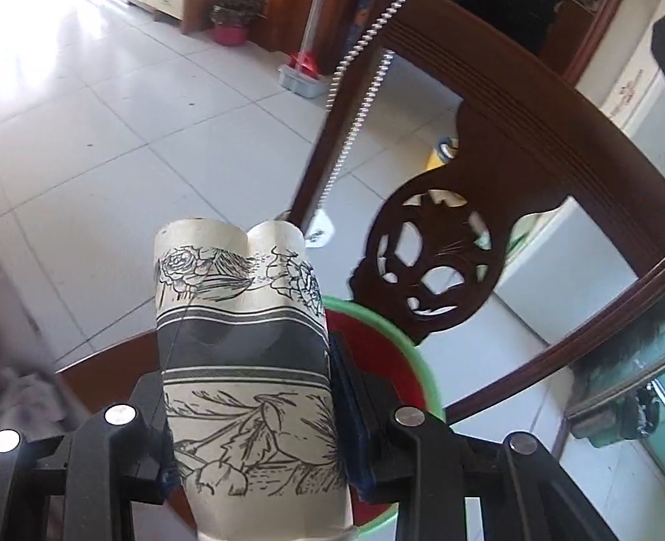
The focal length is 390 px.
**Farther one, the point at (173, 136) or the point at (87, 388)?**
the point at (173, 136)

**Farther one, the point at (132, 179) or the point at (349, 218)?**
the point at (349, 218)

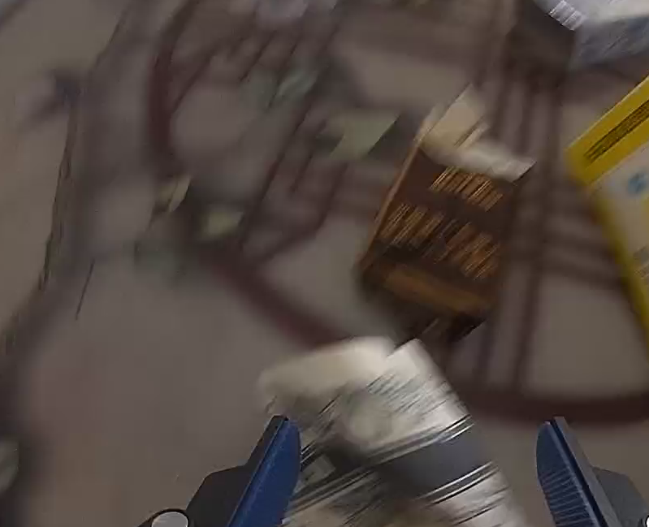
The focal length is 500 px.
**Farther one, the point at (71, 306) or the point at (508, 71)?**
the point at (508, 71)

**Farther one, the point at (195, 180) or the point at (616, 443)?**
the point at (195, 180)

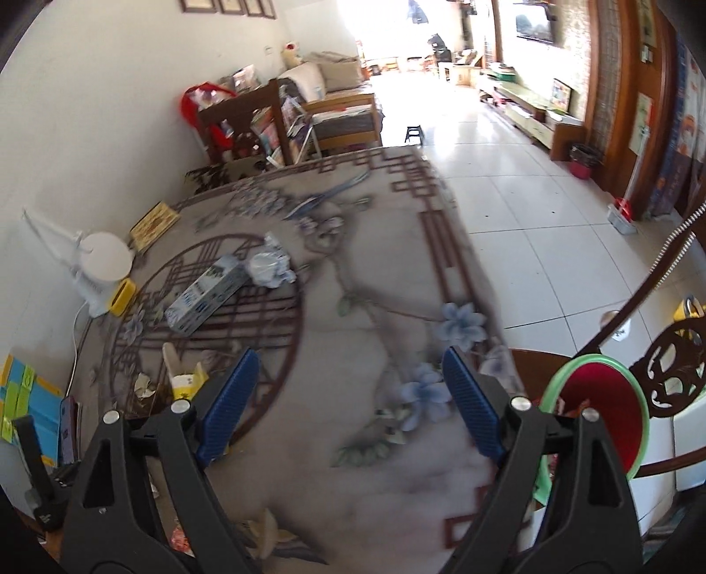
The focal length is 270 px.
**Farther one, the point at (162, 147) or the point at (148, 257)?**
the point at (162, 147)

**Farther one, the point at (267, 248) or the point at (166, 268)?**
the point at (166, 268)

